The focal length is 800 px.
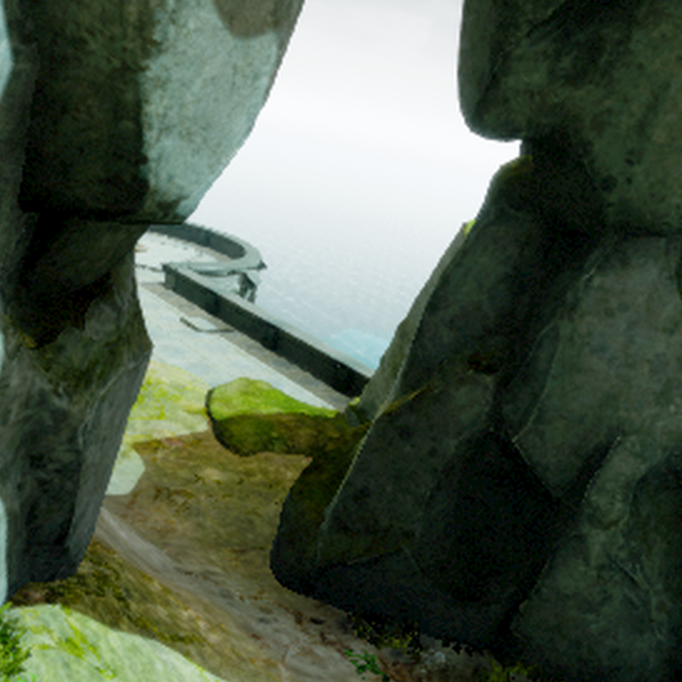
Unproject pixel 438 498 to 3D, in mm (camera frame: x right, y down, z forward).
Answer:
(1280, 2128, 10750)

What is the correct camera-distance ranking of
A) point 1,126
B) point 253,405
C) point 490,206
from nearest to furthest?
point 1,126 → point 490,206 → point 253,405

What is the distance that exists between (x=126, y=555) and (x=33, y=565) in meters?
2.51

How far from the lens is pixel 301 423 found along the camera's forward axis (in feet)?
58.5

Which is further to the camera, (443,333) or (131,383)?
(443,333)

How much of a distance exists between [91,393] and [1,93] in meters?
2.73

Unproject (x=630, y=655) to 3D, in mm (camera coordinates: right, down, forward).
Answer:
(3805, 4183, 10674)

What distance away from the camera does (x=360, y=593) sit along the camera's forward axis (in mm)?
11283

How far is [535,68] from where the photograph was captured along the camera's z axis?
888 cm

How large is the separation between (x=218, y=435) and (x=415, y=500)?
22.8 feet

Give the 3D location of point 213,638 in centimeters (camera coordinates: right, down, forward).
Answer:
(-141, 325, 856)

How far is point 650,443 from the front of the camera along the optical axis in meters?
10.00

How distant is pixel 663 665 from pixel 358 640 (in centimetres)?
407

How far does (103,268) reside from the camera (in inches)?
254

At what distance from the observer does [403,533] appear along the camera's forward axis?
10.7m

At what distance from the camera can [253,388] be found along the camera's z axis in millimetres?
19461

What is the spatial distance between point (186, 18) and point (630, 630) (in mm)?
9548

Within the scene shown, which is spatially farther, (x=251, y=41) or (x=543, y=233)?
(x=543, y=233)

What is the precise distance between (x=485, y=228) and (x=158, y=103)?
6.85m

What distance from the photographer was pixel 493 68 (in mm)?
8932

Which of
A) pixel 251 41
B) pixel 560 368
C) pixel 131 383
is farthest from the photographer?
pixel 560 368

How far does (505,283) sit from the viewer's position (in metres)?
10.4

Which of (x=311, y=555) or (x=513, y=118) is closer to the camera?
(x=513, y=118)
